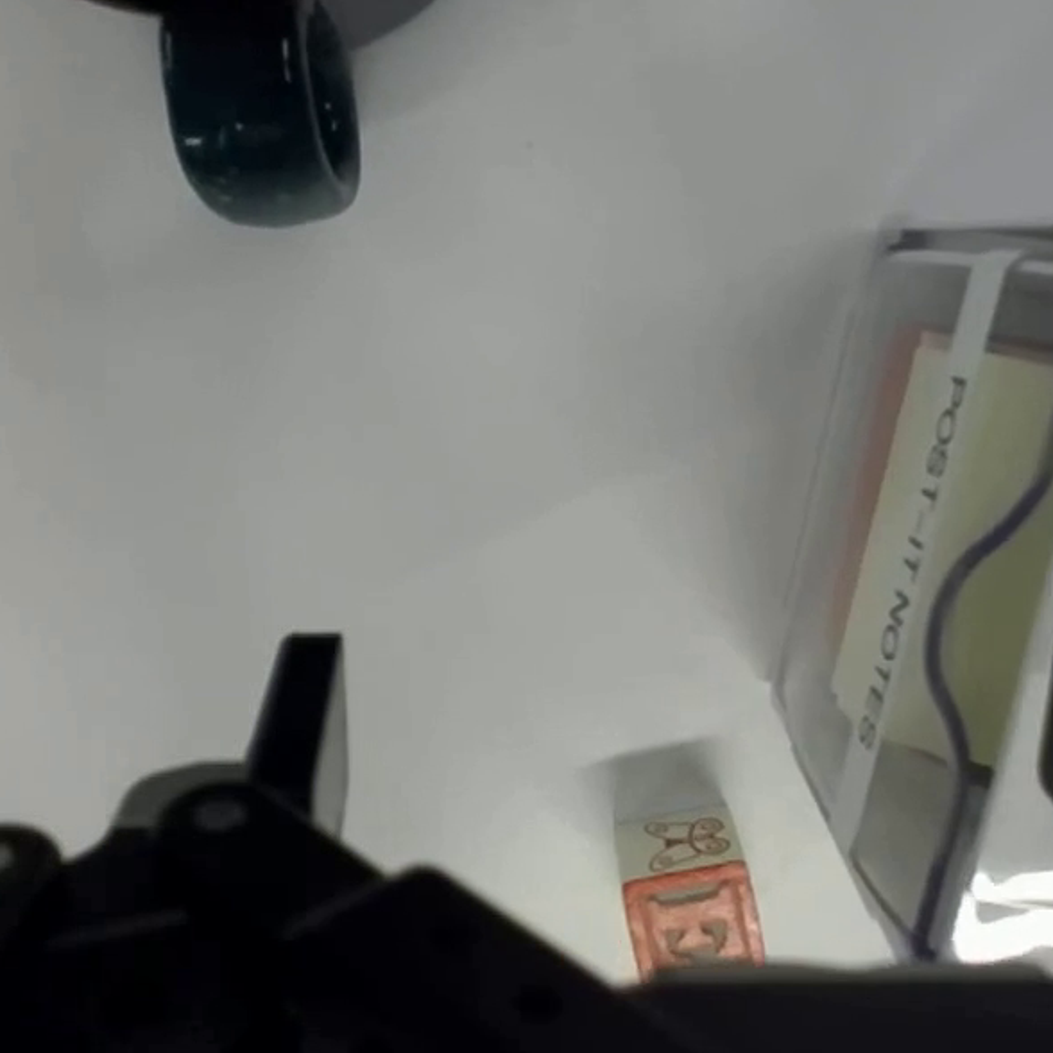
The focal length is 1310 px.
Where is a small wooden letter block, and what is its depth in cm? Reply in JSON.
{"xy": [692, 908], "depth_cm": 30.5}
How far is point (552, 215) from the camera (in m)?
0.302
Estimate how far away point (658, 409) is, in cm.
31.1
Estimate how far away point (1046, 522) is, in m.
0.173
